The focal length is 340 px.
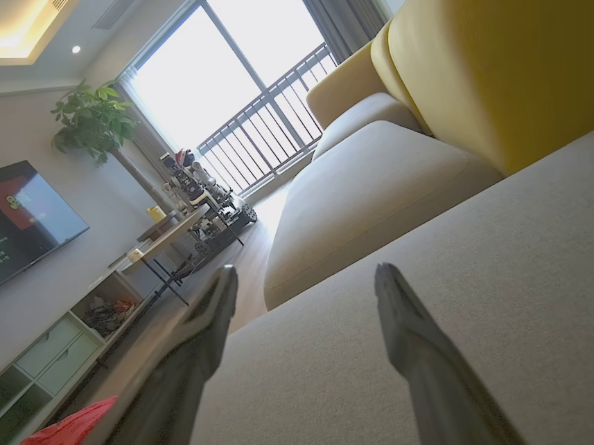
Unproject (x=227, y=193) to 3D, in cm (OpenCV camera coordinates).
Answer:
(-58.4, -24.7, 294.1)

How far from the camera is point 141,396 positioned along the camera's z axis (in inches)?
2.66

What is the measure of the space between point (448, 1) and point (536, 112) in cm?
21.8

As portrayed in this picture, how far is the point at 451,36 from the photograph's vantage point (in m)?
0.535

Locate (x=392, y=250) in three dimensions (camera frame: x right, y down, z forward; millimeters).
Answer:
(127, 37, 454)

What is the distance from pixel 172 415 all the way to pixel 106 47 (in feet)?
13.144

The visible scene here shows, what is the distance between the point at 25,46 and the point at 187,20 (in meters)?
1.366

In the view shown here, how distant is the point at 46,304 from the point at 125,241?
0.822 meters

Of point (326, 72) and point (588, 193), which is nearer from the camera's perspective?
point (588, 193)

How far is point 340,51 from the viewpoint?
3041 millimetres

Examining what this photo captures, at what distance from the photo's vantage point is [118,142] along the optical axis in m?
2.947

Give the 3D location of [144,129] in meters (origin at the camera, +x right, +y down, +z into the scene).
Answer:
(-1.570, -0.960, 3.545)

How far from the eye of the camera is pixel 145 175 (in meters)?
3.423

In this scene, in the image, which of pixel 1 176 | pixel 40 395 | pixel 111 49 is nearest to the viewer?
pixel 40 395

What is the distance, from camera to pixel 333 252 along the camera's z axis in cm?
72.6

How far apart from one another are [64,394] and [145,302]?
0.748 metres

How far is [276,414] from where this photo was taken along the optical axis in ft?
1.102

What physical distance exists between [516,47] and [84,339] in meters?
2.493

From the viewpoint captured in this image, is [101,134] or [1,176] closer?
[1,176]

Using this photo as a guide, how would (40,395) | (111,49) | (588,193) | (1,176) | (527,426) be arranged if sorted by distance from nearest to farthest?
1. (527,426)
2. (588,193)
3. (40,395)
4. (1,176)
5. (111,49)

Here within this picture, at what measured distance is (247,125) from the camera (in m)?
3.560

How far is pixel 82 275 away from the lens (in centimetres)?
247.2
